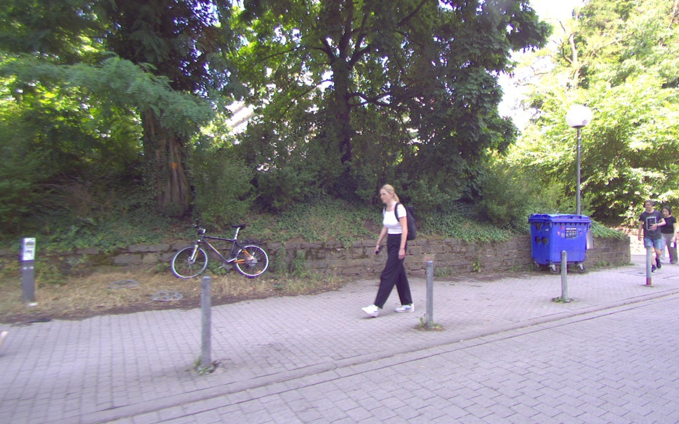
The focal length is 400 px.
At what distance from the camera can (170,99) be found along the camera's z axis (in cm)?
575

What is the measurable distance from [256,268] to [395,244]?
2895mm

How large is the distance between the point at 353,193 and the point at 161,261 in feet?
15.6

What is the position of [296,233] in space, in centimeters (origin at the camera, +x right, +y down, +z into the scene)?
(-85, 41, 795)

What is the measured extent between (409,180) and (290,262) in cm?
377

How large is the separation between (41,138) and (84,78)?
435cm

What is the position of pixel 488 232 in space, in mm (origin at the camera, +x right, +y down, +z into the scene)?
(3501, 457, 9418)

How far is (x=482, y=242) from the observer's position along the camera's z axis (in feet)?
30.9

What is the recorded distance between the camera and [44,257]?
6462 mm

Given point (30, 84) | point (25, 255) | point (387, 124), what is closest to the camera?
point (25, 255)

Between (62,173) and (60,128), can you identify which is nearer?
(60,128)

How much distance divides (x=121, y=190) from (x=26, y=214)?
1641mm

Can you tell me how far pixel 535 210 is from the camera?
9509mm

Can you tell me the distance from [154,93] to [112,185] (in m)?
2.98

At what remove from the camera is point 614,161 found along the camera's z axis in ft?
53.0

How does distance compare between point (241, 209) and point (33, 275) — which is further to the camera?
point (241, 209)

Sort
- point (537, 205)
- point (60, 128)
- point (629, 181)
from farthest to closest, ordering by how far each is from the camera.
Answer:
point (629, 181) → point (537, 205) → point (60, 128)

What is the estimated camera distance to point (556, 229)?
929 cm

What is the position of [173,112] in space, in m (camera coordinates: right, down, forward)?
(-2.40, -1.38, 5.77)

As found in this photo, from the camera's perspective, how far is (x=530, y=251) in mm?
9660

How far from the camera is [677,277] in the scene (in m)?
8.50

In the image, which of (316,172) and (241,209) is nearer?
(241,209)

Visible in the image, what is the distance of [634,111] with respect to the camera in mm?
16444
